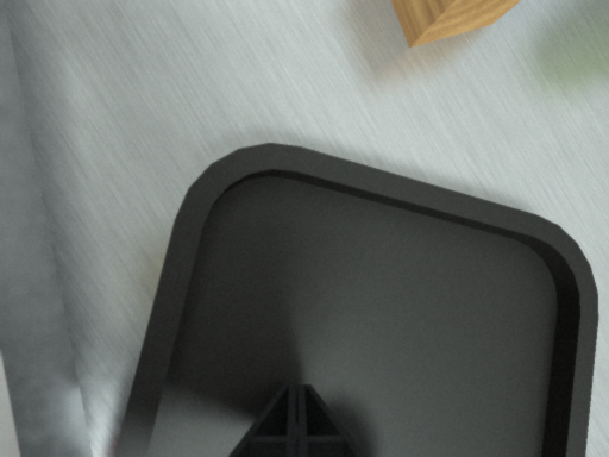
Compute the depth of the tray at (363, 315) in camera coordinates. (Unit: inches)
5.0 in
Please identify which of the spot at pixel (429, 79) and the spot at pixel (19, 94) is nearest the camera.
The spot at pixel (19, 94)
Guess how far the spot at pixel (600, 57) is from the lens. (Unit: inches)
6.4 in
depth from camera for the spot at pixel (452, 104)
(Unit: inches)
5.7 in
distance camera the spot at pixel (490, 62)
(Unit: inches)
5.9 in
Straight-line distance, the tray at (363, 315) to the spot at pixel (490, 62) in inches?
3.8 in
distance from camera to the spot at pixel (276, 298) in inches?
4.7 in
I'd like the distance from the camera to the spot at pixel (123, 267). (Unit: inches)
4.5 in
